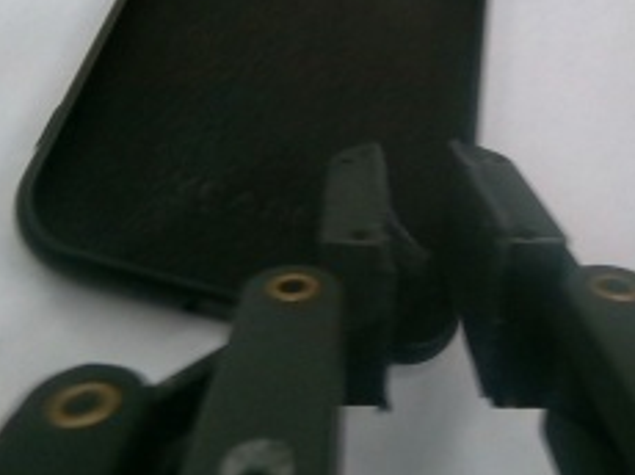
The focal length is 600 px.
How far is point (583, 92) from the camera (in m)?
0.163
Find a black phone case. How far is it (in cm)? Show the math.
Position in the image: (285, 51)
Edges: (88, 62), (475, 94)
Size in the image = √((475 - 88)² + (94 - 62)²) = 388 px
Real size ≈ 8.6 cm
Depth = focal length × real size / size in the image = 600 × 8.6 / 388 = 13.3 cm
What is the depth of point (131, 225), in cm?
10.4
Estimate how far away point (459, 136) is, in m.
0.135
